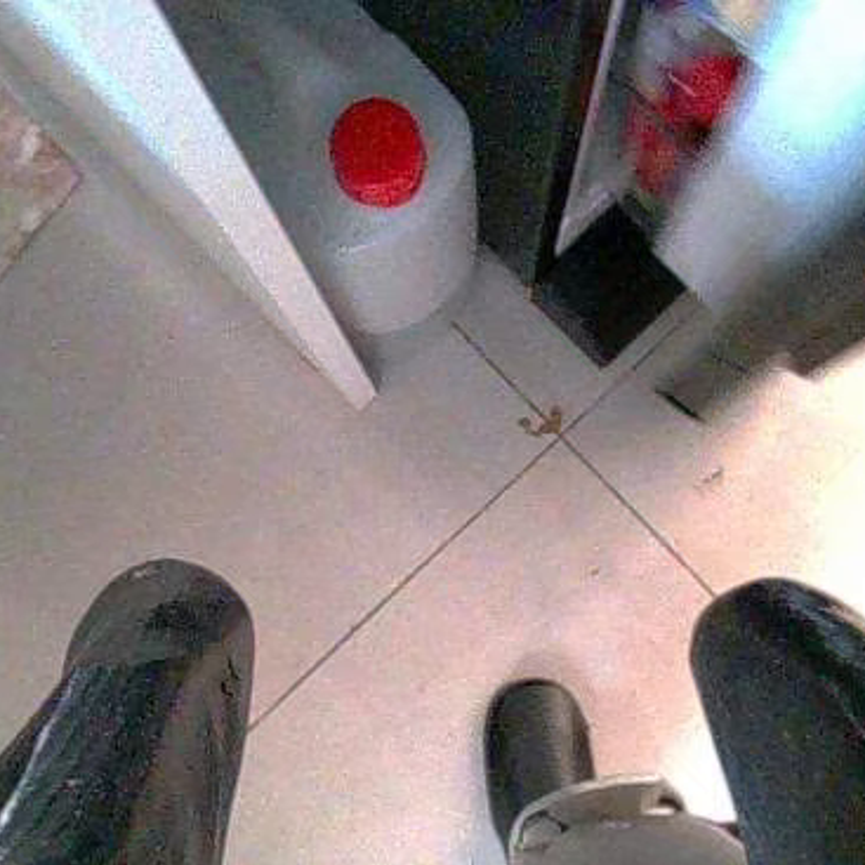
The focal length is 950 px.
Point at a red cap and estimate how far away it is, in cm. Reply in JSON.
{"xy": [364, 166], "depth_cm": 44.5}
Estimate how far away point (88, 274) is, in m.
0.689
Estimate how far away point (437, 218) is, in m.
0.484
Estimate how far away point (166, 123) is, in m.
0.242
